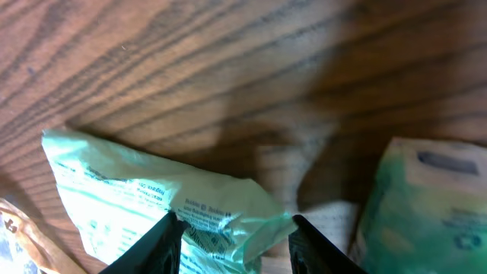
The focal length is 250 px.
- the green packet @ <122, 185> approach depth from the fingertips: 14 millimeters.
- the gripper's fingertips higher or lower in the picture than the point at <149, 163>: Lower.
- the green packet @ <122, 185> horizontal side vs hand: Left.
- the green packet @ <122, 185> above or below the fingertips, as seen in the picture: Above.
